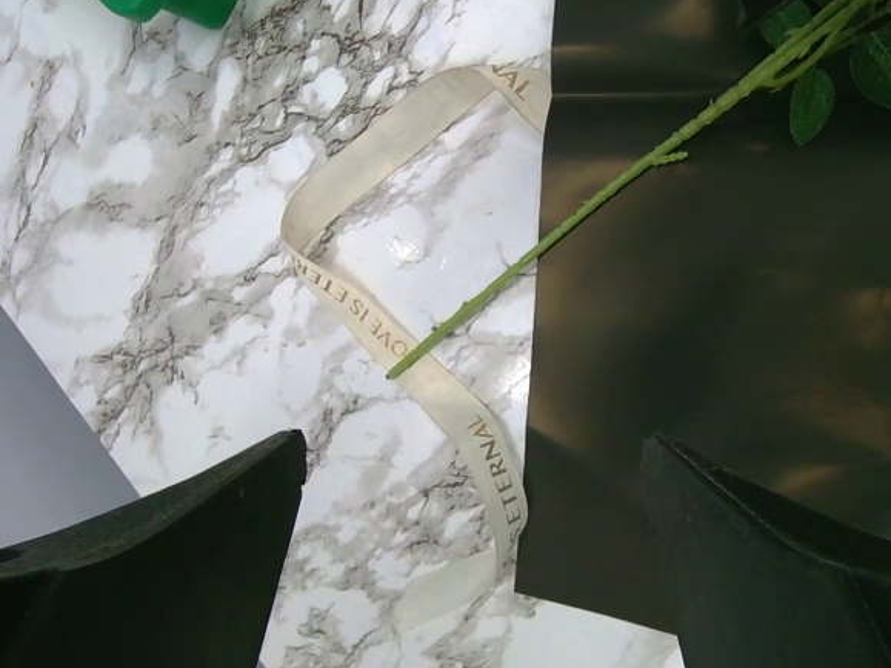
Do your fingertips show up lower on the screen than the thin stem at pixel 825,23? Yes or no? Yes
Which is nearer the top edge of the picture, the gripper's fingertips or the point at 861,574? The gripper's fingertips
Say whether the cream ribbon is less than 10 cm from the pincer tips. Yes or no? No
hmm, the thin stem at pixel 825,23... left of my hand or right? right
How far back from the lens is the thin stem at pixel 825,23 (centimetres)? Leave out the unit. 23.1
